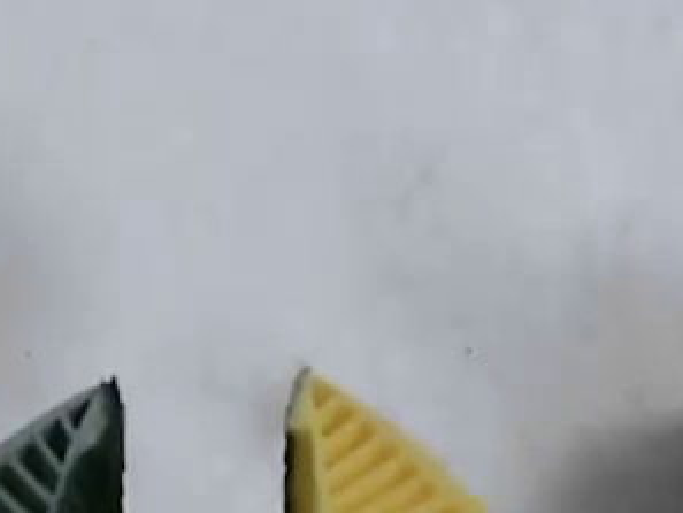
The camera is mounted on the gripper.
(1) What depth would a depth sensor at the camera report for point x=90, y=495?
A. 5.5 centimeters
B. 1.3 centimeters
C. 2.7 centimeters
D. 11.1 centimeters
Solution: D
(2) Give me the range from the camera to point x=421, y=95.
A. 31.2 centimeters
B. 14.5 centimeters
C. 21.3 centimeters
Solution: C
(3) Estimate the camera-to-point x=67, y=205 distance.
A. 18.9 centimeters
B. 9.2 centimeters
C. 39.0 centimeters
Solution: A
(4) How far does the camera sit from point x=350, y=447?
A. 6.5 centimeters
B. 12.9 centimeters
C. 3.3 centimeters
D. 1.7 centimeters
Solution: B
